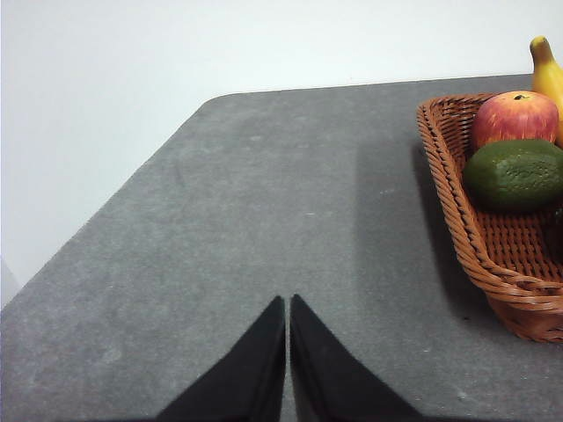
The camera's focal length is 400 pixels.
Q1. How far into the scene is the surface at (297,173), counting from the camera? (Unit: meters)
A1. Roughly 0.448 m from the viewpoint.

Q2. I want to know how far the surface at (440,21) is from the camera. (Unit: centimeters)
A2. The depth is 63.6 cm.

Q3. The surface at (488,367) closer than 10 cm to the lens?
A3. no

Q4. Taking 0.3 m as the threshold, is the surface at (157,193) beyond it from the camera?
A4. yes

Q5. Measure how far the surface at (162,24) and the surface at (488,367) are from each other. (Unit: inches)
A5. 27.9 in

